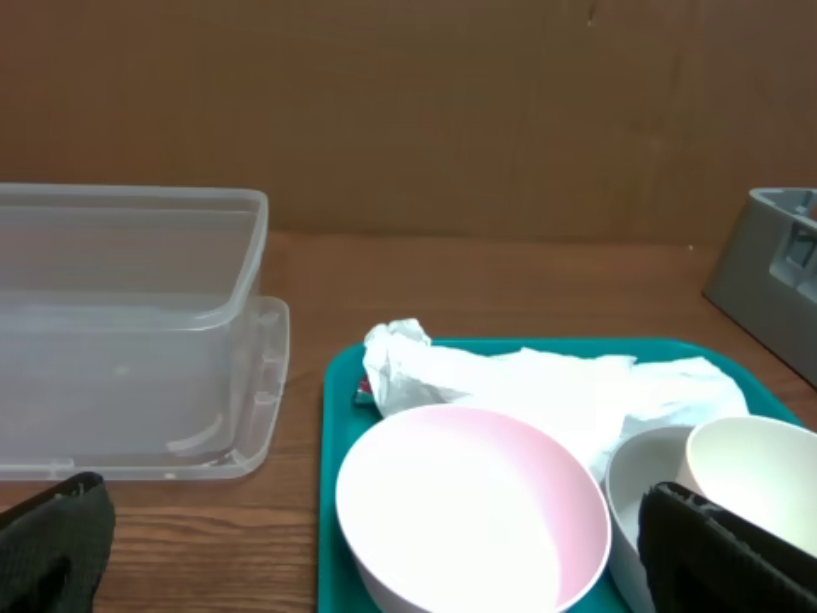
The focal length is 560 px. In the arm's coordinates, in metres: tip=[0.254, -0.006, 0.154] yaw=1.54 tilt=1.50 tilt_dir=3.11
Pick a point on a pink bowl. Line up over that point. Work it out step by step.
Pink bowl: pixel (467, 508)
Going straight down, the gripper lands: below the picture
Gap right in the picture: about 0.056 m
Gap up in the picture: about 0.131 m
Picture right, in the arm's axes = (cos(yaw), sin(yaw)) = (cos(1.54), sin(1.54)) = (0.031, 1.000)
Picture up, in the arm's axes = (-sin(yaw), cos(yaw)) = (-1.000, 0.031)
Move = gap right * picture right + gap up * picture up = 0.056 * (0.031, 1.000) + 0.131 * (-1.000, 0.031) = (-0.129, 0.060) m
Target = tip + move = (0.254, -0.006) + (-0.129, 0.060) = (0.125, 0.054) m
Distance to move = sqrt((-0.129)^2 + 0.060^2) = 0.142 m
Lined up to begin with (within 0.02 m)? 0.142 >= 0.02, so no
